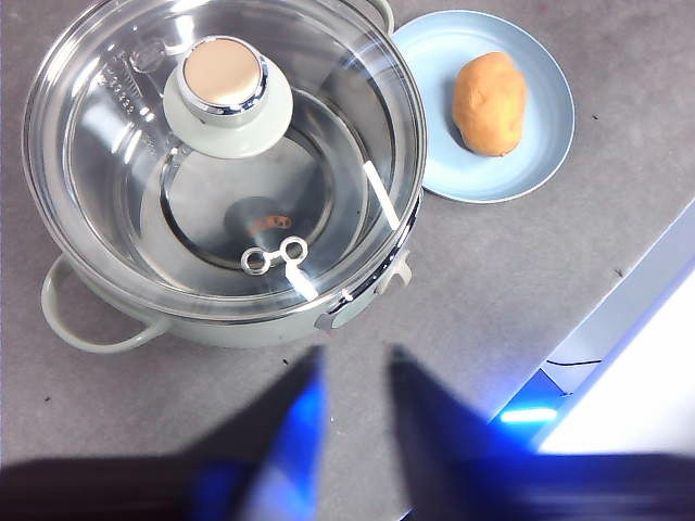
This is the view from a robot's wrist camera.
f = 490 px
<question>Tell me the distance from the viewpoint to the spot at pixel (9, 416). Reply in plain English.</question>
<answer>Depth: 38.7 cm.</answer>
<question>Distance between the spot at pixel (666, 448) and the spot at pixel (96, 187) please
Reply in plain English.</question>
<answer>They're about 50.4 cm apart.</answer>
<question>camera to the spot at pixel (9, 456) distance pls
Reply in plain English.</question>
<answer>Roughly 38.0 cm.</answer>
<question>how far away is the spot at pixel (338, 357) from the camera in this shot
Reply in plain English.</question>
<answer>That's 42.1 cm.</answer>
<question>Tell me the distance between the camera and the spot at pixel (666, 448). Reply in plain English.</question>
<answer>43.5 cm or so.</answer>
<question>What's the as-the-crow-flies distance from the spot at pixel (9, 456) to the spot at pixel (338, 357)? Reply in plain English.</question>
<answer>Around 26.5 cm.</answer>
